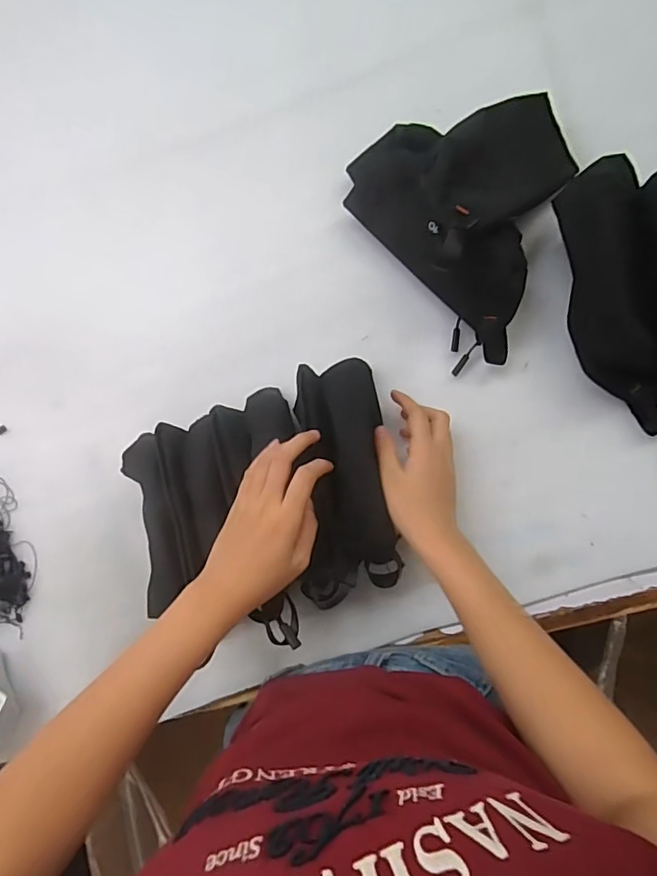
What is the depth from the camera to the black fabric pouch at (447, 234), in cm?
45.7
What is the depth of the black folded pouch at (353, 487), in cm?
47.7
